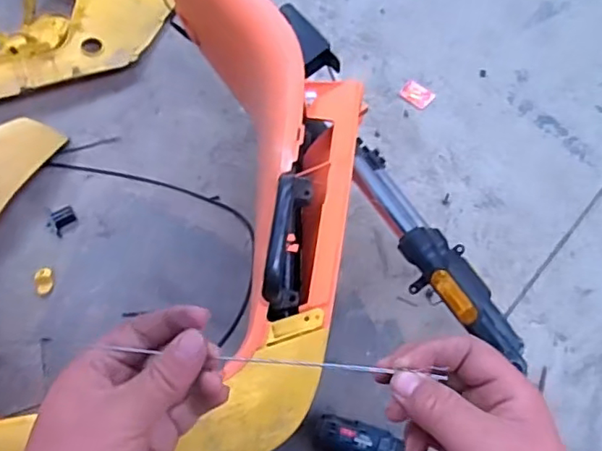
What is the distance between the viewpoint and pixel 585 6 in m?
1.26

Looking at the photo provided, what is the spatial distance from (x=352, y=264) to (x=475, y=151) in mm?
354

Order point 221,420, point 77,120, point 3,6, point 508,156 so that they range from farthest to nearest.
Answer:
1. point 3,6
2. point 77,120
3. point 508,156
4. point 221,420

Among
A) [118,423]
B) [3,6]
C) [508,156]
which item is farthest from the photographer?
[3,6]

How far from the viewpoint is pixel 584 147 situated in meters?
1.08

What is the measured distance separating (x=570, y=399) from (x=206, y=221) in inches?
27.47

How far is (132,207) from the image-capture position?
108.5cm

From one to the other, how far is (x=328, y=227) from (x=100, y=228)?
0.57 metres

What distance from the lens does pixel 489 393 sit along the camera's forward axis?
0.29 metres

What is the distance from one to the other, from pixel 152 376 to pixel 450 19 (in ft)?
3.94

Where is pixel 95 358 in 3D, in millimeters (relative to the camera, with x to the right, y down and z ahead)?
(-117, 77, 336)

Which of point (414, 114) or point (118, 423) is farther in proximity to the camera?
point (414, 114)

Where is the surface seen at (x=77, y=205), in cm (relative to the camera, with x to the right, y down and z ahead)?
(-40.8, -3.7, 108.2)

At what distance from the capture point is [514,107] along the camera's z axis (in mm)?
1136

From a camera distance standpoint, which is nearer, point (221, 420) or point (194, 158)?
point (221, 420)

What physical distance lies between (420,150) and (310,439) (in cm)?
58.7

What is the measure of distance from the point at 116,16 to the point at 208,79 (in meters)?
0.29

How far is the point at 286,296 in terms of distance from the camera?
64.5 centimetres

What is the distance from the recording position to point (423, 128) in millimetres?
1136

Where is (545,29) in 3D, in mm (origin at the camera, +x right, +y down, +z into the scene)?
(563, -452, 1241)

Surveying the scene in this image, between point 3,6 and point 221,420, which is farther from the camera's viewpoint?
point 3,6

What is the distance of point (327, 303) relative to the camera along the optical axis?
637mm

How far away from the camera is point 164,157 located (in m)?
1.14
